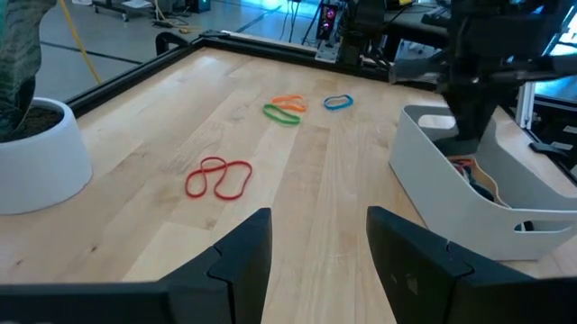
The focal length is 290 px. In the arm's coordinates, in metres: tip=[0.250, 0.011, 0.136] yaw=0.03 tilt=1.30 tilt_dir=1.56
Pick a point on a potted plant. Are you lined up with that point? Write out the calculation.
Potted plant: pixel (45, 160)
Going straight down, the gripper lands: below the image
Gap right in the image ≈ -0.214 m
Gap up in the image ≈ 0.130 m
Image right, in the arm's axes = (cos(yaw), sin(yaw)) = (cos(0.03), sin(0.03)) = (1.000, 0.030)
Image up, in the arm's axes = (-sin(yaw), cos(yaw)) = (-0.030, 1.000)
Move = gap right · image right + gap up · image up = -0.214 · (1.000, 0.030) + 0.130 · (-0.030, 1.000) = (-0.218, 0.124) m
Goal = tip + move = (0.250, 0.011) + (-0.218, 0.124) = (0.032, 0.135) m
Distance to move = √((-0.218)² + 0.124²) = 0.251 m
Lined up (within 0.02 m)? 0.251 ≥ 0.02, so no
